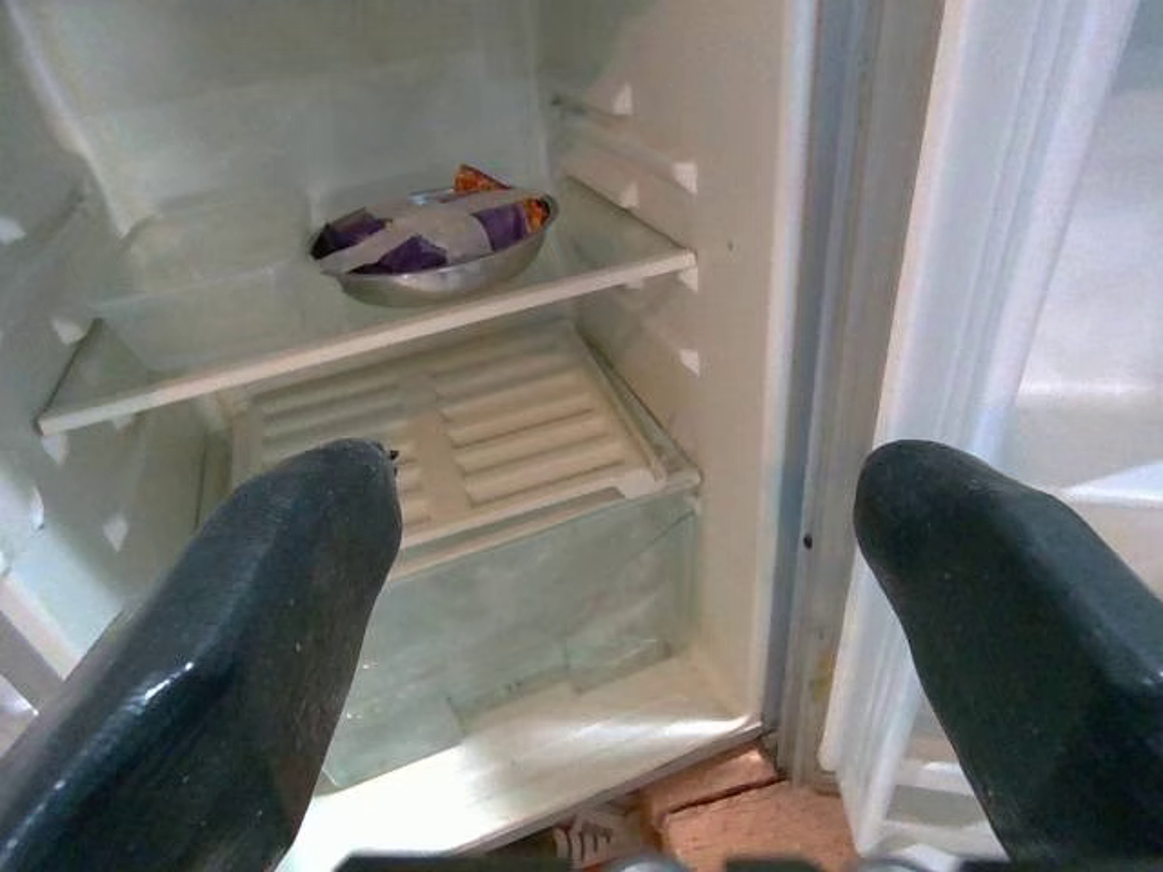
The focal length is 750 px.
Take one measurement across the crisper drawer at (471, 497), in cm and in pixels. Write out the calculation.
Physical size ≈ 32.7 cm
Edges: (427, 353), (532, 693)
Size in pixels = sqrt((532 - 427)^2 + (693 - 353)^2) = 356 px
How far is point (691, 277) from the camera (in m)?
0.476
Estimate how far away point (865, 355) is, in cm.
36.8
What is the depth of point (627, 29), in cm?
46.3
